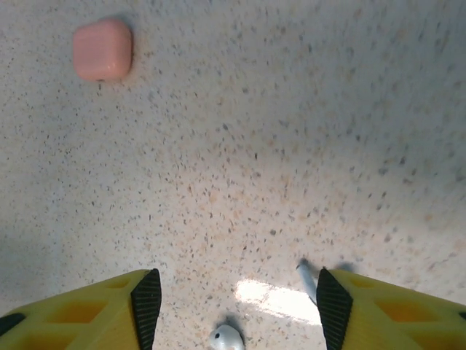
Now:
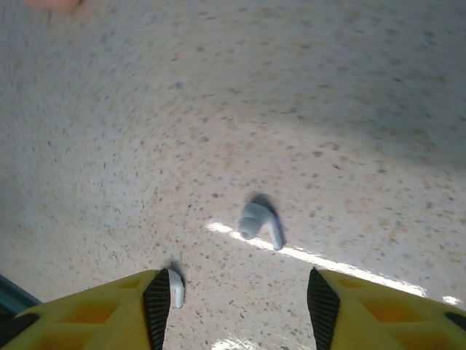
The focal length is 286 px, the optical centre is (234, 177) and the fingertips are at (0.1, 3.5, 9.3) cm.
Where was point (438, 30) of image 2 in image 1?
out of view
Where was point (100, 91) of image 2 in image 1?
[145, 145]
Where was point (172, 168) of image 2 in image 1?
[223, 209]
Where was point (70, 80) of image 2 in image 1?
[117, 139]
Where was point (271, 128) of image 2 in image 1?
[327, 152]
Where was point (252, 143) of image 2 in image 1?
[308, 171]
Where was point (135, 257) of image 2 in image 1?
[184, 315]
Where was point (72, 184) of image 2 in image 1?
[115, 242]
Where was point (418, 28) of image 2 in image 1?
out of view
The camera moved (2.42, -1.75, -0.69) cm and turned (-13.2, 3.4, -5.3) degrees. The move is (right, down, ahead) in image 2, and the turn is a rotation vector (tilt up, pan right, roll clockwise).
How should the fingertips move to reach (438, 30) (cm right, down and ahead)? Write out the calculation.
In image 1: out of view, so can't triangulate
Depth by eye ≈ 11.8 cm
Right of the camera ≈ 8.6 cm
Down from the camera ≈ -6.1 cm
From the fingertips = (right, down, depth) − fingertips = (8.6, -6.1, 11.8) − (0.1, 3.5, 9.3) = (8.5, -9.6, 2.5) cm
Between the fingers? no
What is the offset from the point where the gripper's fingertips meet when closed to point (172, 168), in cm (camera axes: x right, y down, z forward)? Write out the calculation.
In image 1: (223, 209)
Lens distortion: small
Corrected for the turn = (223, 209) rotated by (13.2, -3.4, 5.3) degrees = (206, 141)
Parallax in x = 206 − 172 = 34 px
Pixels from centre = 206 − 234 = -28 px
Depth = (focal length × move right − pixels from centre × move ahead) / parallax = (286 × 2.42 − (-28) × (-0.69)) / 34 = (692.12 − 19.32) / 34 = 672.8 / 34 = 19.8 cm
Right of the camera = (x − centre x) × depth / focal length = (172 − 234) × 19.8 / 286 = -4.3 cm
Down from the camera = (y − centre y) × depth / focal length = (168 − 177) × 19.8 / 286 = -0.6 cm
From the fingertips = (right, down, depth) − fingertips = (-4.3, -0.6, 19.8) − (0.1, 3.5, 9.3) = (-4.4, -4.1, 10.5) cm
Between the fingers? no
